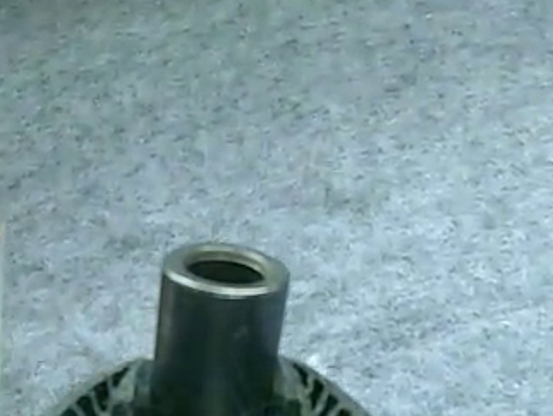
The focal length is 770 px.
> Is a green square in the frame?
no
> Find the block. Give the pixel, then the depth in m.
not in view
